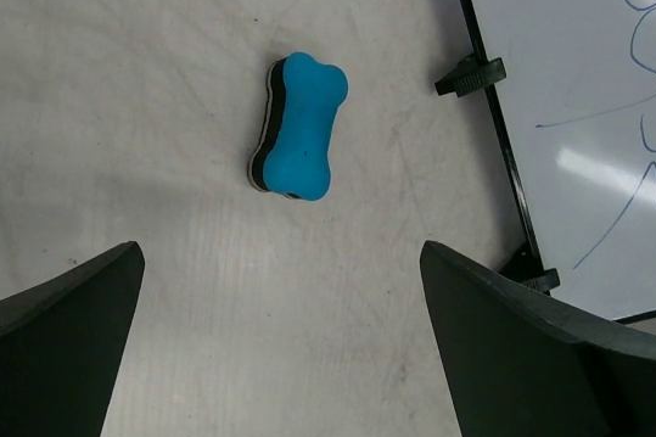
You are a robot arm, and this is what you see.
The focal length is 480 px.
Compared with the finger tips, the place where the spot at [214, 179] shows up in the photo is higher.
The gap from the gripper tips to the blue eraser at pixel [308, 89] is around 11.1 cm.
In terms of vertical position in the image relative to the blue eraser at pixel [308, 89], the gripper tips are further down.
